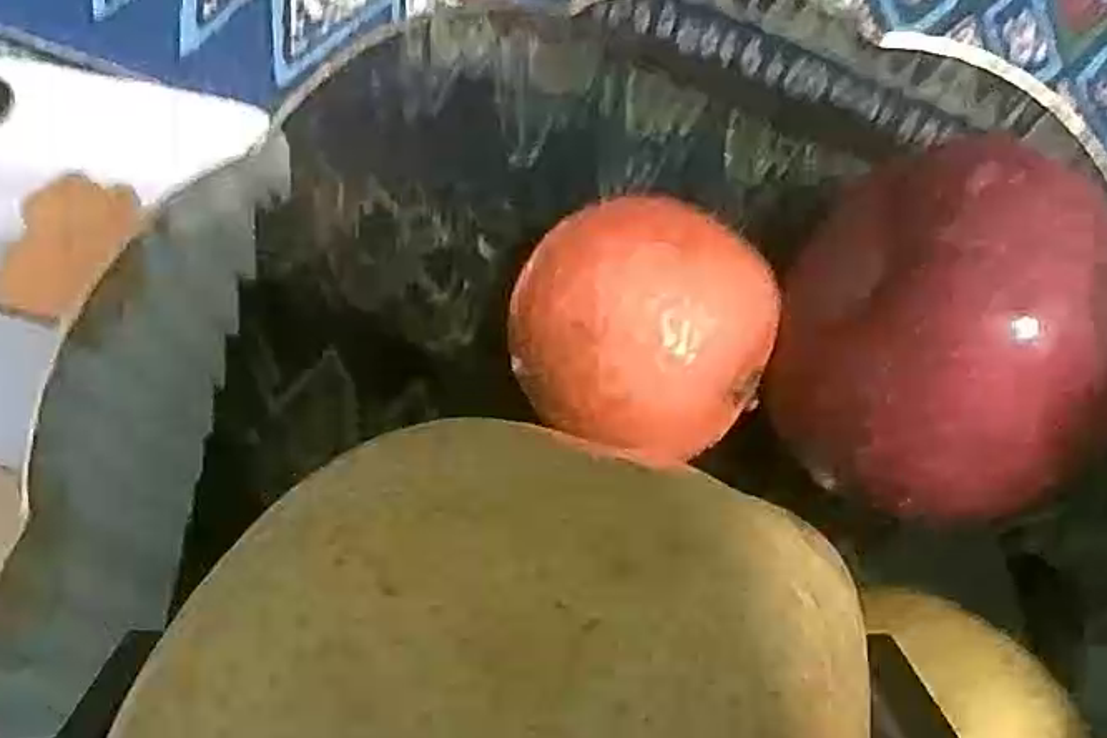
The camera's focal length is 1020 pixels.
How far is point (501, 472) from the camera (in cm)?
8.9
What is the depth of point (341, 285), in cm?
18.7
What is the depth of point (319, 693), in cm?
7.2
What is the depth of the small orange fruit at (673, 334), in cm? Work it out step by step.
True span ≈ 4.4 cm
Edges: (515, 281), (766, 365)
Apparent span = √((766 - 515)² + (365 - 281)²) = 265 px
Distance = focal length · true span / apparent span = 1020 · 4.4 / 265 = 16.9 cm
